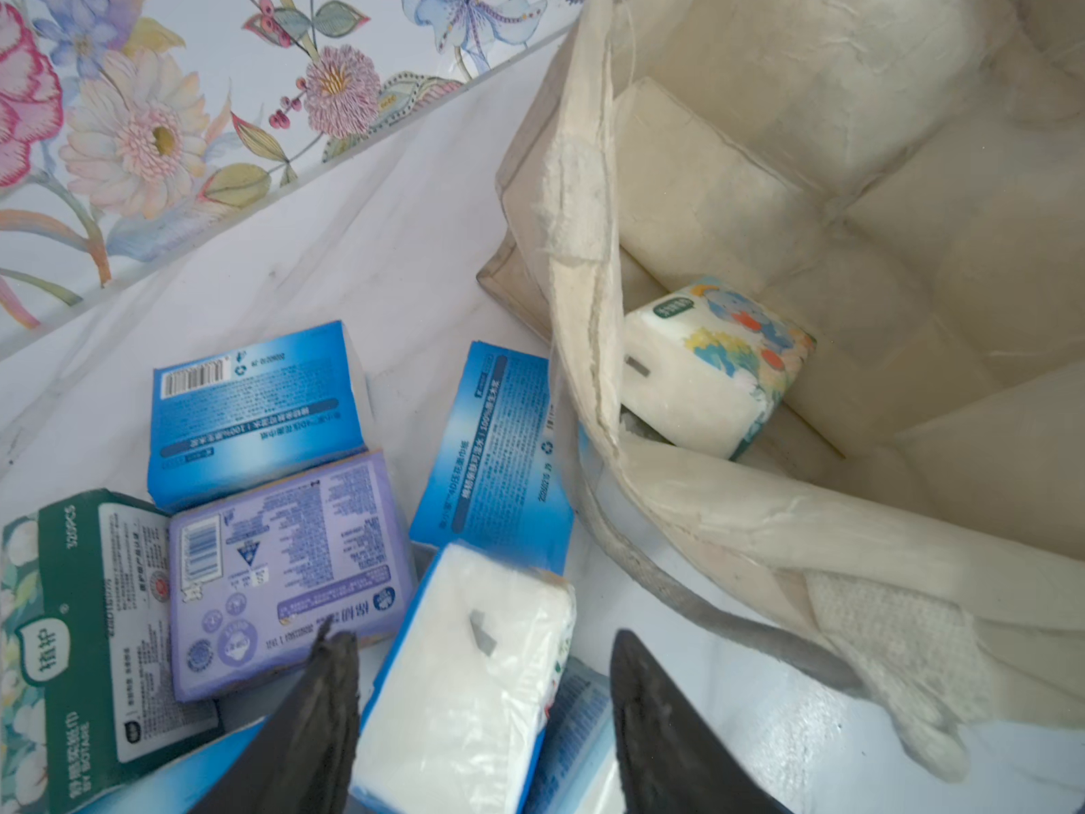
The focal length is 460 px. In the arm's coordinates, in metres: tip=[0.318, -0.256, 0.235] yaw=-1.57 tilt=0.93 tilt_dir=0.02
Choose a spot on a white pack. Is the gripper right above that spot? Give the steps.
White pack: at (468, 693)
Where the gripper would land: (490, 650)
Offset right in the image ≈ -0.008 m
Offset up in the image ≈ -0.013 m
Image right, in the arm's axes = (cos(yaw), sin(yaw)) = (cos(-1.57), sin(-1.57)) = (0.001, -1.000)
Image up, in the arm's axes = (-sin(yaw), cos(yaw)) = (1.000, 0.001)
Move = offset right × image right + offset up × image up = -0.008 × (0.001, -1.000) + (-0.013) × (1.000, 0.001) = (-0.013, 0.008) m
Goal = tip + move = (0.318, -0.256) + (-0.013, 0.008) = (0.305, -0.248) m
Distance to move = √((-0.013)² + 0.008²) = 0.015 m
Lined up (within 0.02 m)? 0.015 < 0.02, so yes
